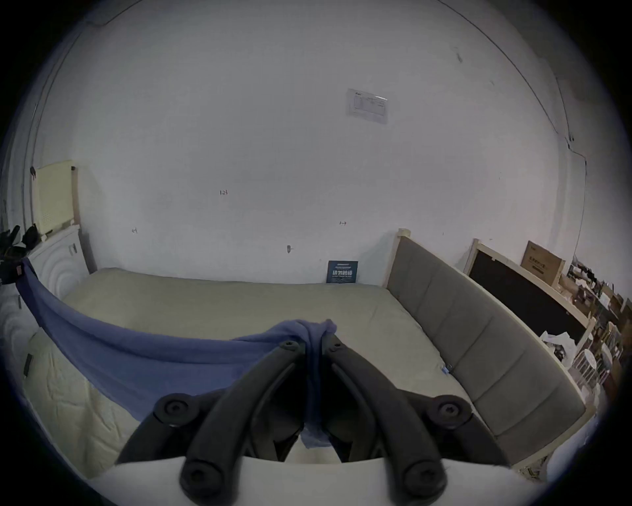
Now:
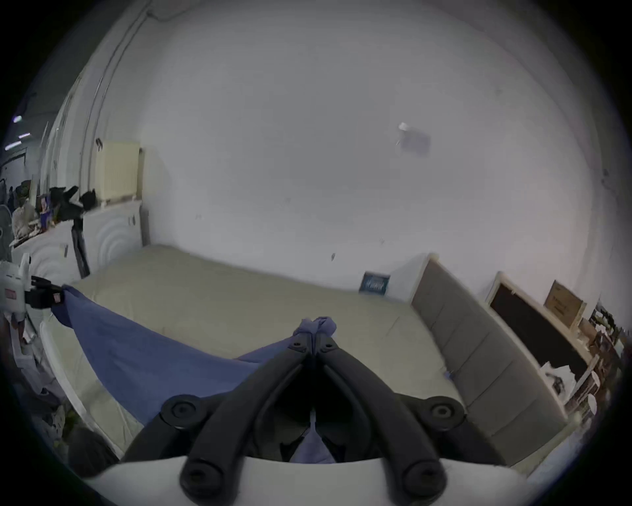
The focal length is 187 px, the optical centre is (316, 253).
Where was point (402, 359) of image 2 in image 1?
[390, 362]
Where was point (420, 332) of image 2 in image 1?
[405, 322]
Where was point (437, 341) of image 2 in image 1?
[426, 329]
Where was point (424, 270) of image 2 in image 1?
[396, 250]
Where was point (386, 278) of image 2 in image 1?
[354, 264]
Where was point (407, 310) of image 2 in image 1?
[384, 297]
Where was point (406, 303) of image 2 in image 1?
[381, 288]
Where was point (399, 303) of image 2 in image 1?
[374, 290]
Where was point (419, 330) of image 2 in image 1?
[402, 319]
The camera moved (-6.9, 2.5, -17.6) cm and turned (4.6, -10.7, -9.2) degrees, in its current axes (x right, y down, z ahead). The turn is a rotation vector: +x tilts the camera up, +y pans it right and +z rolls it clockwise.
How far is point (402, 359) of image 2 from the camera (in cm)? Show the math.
Same point in image 1: (390, 362)
Lens distortion: too large to triangulate
Depth by eye: about 64.3 cm
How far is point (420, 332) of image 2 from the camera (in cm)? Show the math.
Same point in image 1: (405, 322)
Lens distortion: too large to triangulate
Depth by eye: about 80.0 cm
